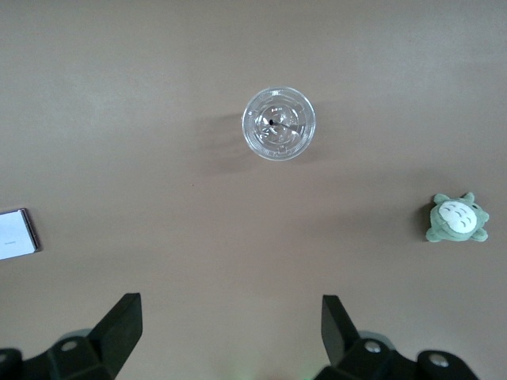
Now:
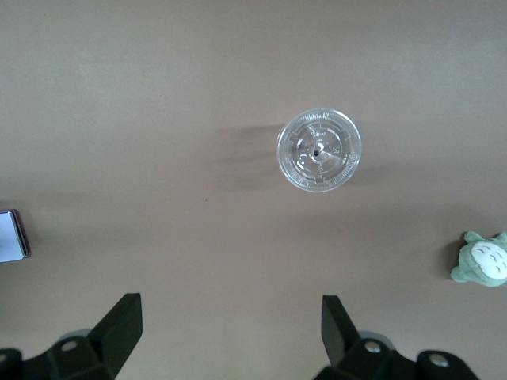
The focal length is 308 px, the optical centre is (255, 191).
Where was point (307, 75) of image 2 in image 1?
[272, 64]
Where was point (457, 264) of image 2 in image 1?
[430, 225]
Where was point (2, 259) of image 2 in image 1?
[16, 253]
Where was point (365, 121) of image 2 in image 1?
[328, 100]
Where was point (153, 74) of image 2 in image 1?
[135, 76]
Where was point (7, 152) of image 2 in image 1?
[14, 157]
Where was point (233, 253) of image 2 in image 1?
[222, 232]
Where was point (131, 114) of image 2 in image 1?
[120, 113]
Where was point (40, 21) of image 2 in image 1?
[34, 40]
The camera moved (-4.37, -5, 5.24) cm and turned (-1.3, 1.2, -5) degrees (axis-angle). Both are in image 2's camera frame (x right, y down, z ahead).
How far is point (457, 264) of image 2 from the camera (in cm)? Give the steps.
Match in image 1: (430, 225)
Lens distortion: small
Corrected for the turn = (430, 225) rotated by (1.3, -1.2, 5) degrees = (418, 232)
Disparity in x = 418 - 457 = -39 px
Pixels from centre = 418 - 255 = 163 px
Depth = (focal length * move right - pixels from centre * move ahead) / disparity = (308 * (-4.37) - 163 * 5.24) / (-39) = (-1345.96 - 854.12) / (-39) = -2200.08 / (-39) = 56.4 cm
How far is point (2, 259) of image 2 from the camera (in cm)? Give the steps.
Match in image 1: (16, 253)
Lens distortion: small
Corrected for the turn = (16, 253) rotated by (1.3, -1.2, 5) degrees = (2, 225)
Disparity in y = 225 - 259 = -34 px
Pixels from centre = 225 - 191 = 34 px
Depth = (focal length * move down - pixels from centre * move ahead) / disparity = (308 * (-5) - 34 * 5.24) / (-34) = (-1540 - 178.16) / (-34) = -1718.16 / (-34) = 50.5 cm
